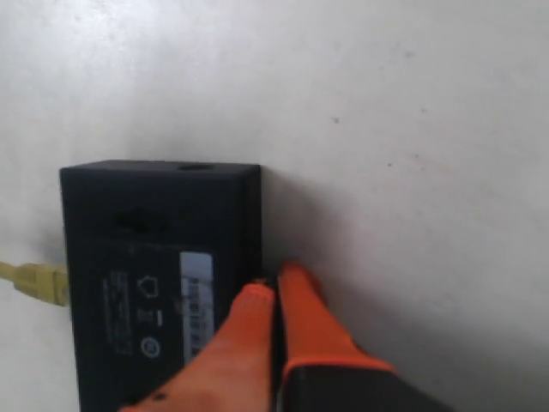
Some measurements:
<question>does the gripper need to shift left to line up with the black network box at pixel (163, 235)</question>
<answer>yes</answer>
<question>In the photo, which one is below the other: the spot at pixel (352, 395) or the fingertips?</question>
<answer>the spot at pixel (352, 395)</answer>
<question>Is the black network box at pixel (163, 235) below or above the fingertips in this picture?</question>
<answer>above</answer>
